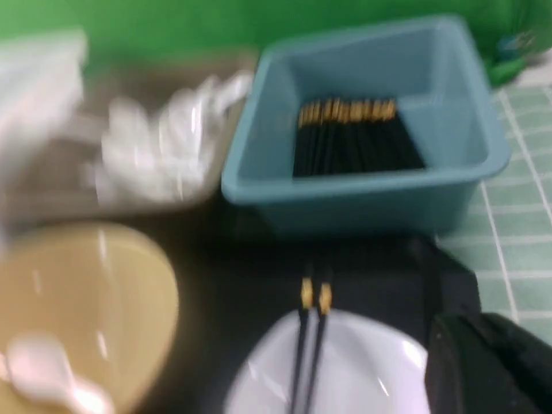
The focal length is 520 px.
depth reading for the spot at 41,299: 0.437 metres
nearer to lens (the spot at 468,181 / the spot at 246,149): The spot at 468,181
range to the small white bowl at 359,368: 0.361 metres
the spot at 361,242 distance from viewpoint: 0.463 metres
est. distance the spot at 41,299 to the small white bowl at 359,368: 0.267 metres
the spot at 304,148 observed depth: 0.572 metres
the spot at 268,283 or the spot at 551,130 in front: The spot at 268,283
true distance the spot at 551,130 to the spot at 304,148: 0.254 metres
